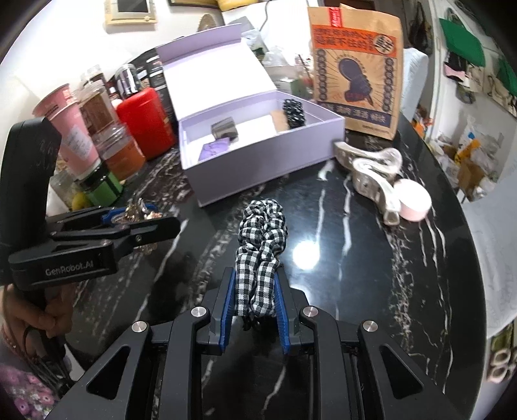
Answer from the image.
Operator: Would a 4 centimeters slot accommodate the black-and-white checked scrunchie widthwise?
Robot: yes
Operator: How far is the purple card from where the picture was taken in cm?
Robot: Looks like 30.7 centimeters.
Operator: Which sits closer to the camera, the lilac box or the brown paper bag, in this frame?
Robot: The brown paper bag, it seems.
